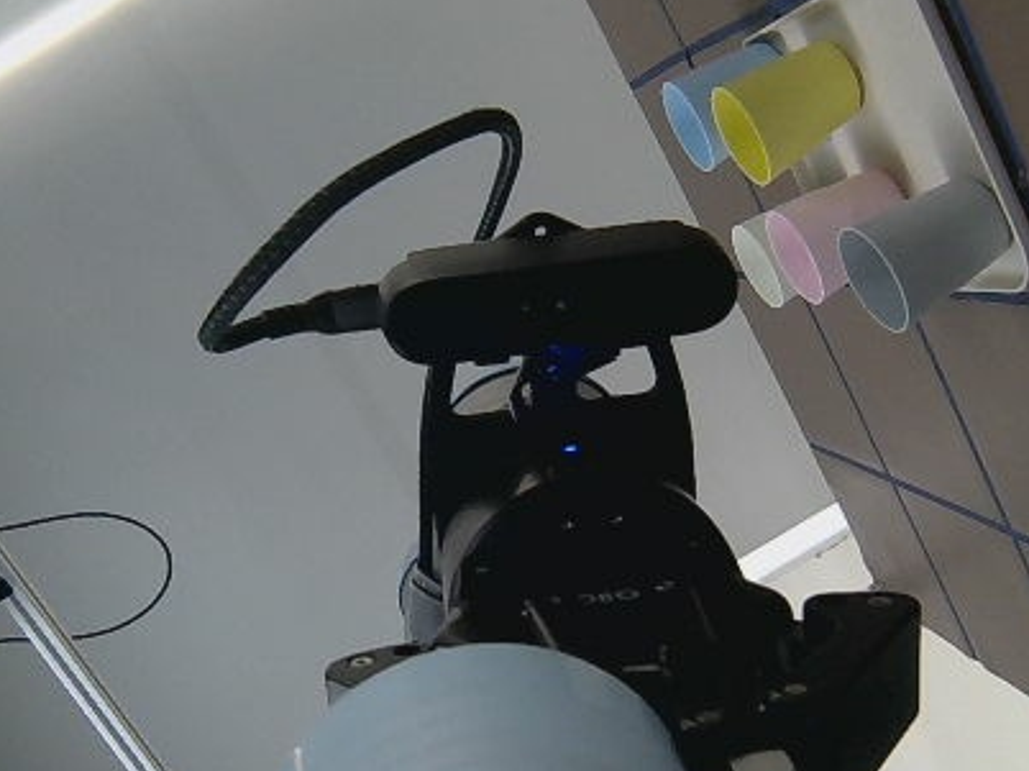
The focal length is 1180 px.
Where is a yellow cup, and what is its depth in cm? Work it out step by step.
Location: (781, 106)
Opposite edges: (725, 144), (858, 78)
Size in the image = sqrt((858 - 725)^2 + (144 - 78)^2) = 148 px
Real size ≈ 9.9 cm
Depth = focal length * real size / size in the image = 1180 * 9.9 / 148 = 78.9 cm
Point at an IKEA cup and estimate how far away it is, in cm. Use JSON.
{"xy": [748, 239], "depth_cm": 94.4}
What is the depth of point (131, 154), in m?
2.15
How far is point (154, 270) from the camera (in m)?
2.20
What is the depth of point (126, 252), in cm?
219.1
